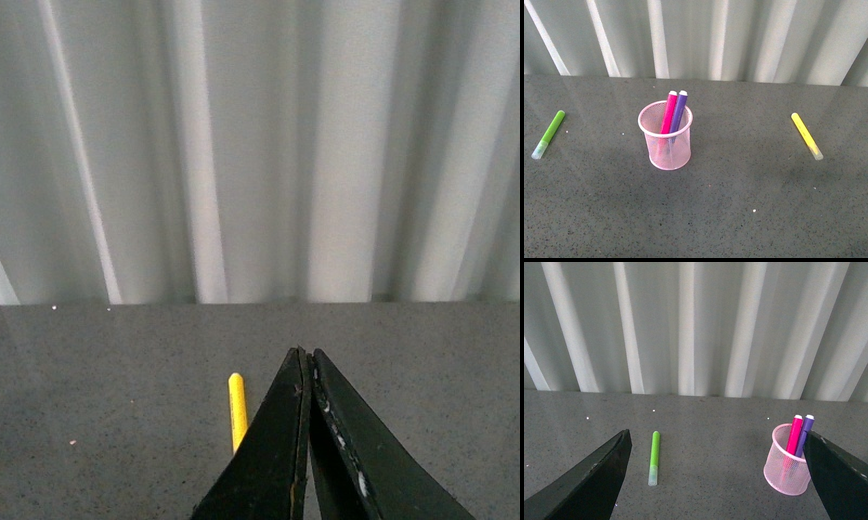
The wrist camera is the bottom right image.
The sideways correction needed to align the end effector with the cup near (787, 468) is 144 millimeters to the right.
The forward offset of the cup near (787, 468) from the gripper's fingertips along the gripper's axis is 169 millimeters.
